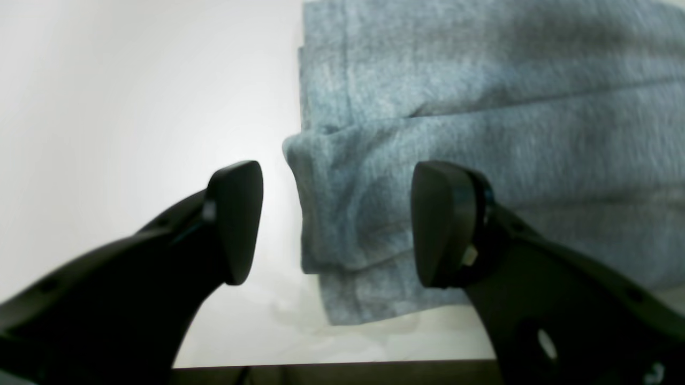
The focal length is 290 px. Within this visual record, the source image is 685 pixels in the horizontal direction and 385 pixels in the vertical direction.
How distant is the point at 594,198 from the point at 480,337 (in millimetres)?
112

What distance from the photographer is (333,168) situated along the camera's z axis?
171 millimetres

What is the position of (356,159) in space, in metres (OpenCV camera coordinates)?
(0.005, -0.022, 0.174)

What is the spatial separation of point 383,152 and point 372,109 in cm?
2.7

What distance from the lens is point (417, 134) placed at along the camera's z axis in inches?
6.85

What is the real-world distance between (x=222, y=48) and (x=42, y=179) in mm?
150

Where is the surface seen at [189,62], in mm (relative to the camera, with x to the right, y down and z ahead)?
(-97, -81, 176)

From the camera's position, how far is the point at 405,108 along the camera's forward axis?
6.85 inches

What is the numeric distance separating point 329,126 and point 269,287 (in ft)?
0.37

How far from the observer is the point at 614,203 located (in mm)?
175

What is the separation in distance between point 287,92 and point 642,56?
21.0 cm

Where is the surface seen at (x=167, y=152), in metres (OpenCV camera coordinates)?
(-0.115, -0.028, 0.184)

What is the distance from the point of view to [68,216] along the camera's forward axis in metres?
0.19

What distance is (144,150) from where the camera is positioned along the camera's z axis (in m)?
0.18

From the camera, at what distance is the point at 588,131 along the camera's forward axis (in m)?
0.17

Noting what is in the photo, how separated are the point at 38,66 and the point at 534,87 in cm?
30.7

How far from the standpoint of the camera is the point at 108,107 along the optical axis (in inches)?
7.16

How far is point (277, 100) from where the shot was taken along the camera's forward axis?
0.18 m
